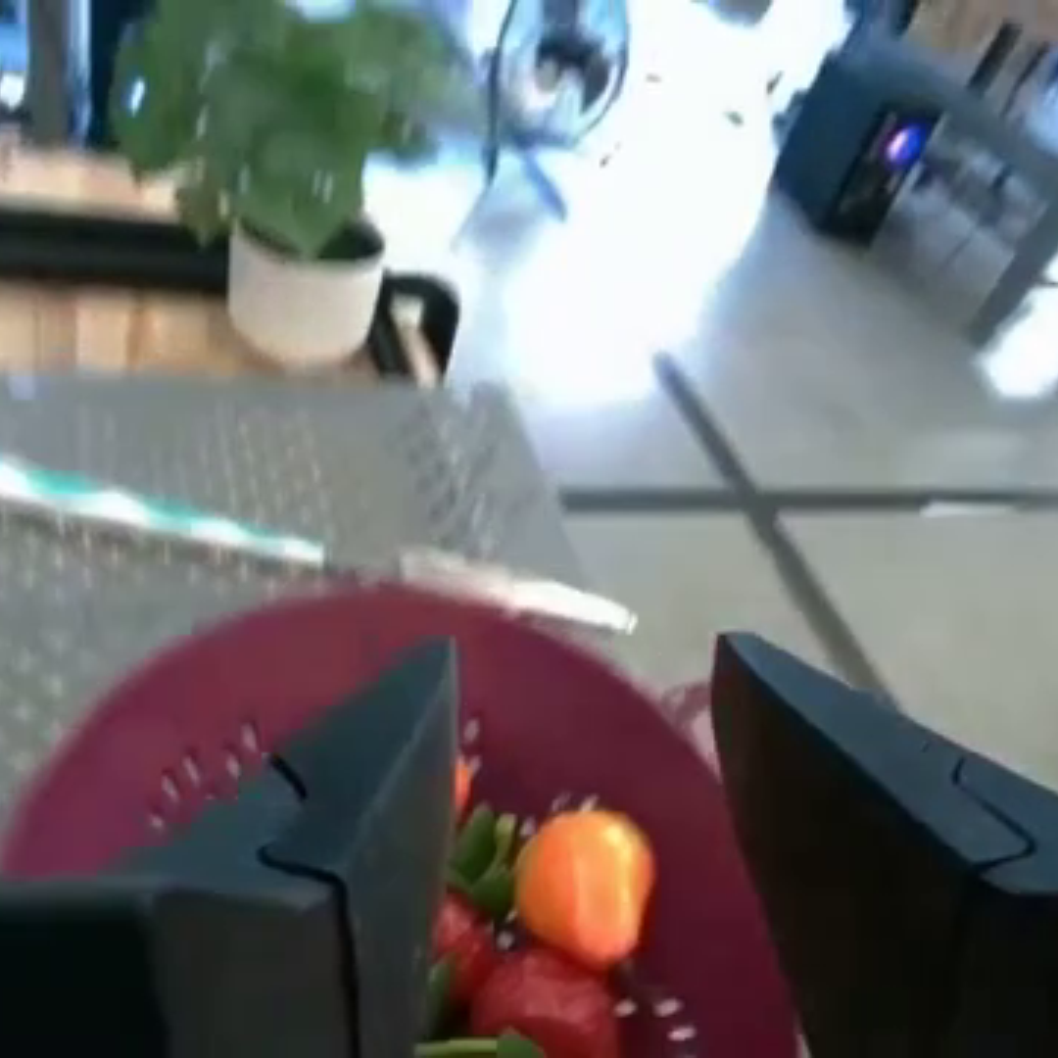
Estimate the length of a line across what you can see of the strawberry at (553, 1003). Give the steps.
Physical size ≈ 2.9 cm
Edges: (474, 1003), (612, 1003)
Size in pixels = 612 − 474 = 138 px
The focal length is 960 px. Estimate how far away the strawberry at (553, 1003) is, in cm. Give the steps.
Distance = focal length × physical size / size in pixels = 960 × 2.9 / 138 = 20.2 cm
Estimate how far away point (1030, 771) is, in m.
1.740
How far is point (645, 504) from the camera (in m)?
2.016
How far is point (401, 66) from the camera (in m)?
0.495
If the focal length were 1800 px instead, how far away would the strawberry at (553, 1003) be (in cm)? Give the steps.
Distance = focal length × physical size / size in pixels = 1800 × 2.9 / 138 = 37.8 cm
